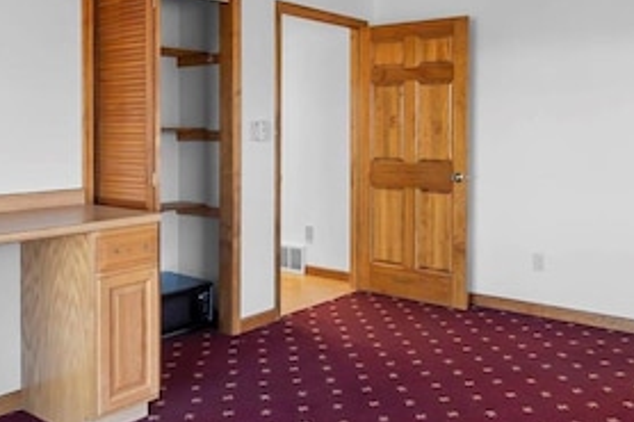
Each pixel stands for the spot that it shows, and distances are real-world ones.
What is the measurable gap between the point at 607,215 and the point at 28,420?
3398mm

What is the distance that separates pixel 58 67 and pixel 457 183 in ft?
8.86

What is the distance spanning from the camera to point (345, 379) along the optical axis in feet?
11.9

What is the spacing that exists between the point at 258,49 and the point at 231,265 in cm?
139

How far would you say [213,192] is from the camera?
4955 millimetres

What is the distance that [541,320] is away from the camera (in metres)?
4.64

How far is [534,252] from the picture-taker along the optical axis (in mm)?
4709

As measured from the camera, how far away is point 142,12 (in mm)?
3282

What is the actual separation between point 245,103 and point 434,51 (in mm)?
1458

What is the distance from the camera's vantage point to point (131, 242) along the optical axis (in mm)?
3113

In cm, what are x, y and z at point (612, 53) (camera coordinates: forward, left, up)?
(422, -189, 100)

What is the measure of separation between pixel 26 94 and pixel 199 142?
5.76ft

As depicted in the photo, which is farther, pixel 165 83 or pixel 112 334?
pixel 165 83

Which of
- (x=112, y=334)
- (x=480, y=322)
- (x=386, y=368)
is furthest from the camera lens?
(x=480, y=322)

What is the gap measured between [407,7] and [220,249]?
231 centimetres

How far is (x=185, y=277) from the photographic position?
4.87 meters

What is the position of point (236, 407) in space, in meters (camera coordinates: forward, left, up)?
(3.35, 0.35, -0.87)

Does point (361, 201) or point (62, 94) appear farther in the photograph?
point (361, 201)

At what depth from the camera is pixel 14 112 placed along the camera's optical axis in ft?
10.8

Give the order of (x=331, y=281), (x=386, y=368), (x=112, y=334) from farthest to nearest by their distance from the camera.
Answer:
(x=331, y=281) → (x=386, y=368) → (x=112, y=334)

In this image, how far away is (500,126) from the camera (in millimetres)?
4792

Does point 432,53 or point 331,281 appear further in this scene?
point 331,281

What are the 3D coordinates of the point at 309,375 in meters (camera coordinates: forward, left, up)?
(3.73, 0.03, -0.82)
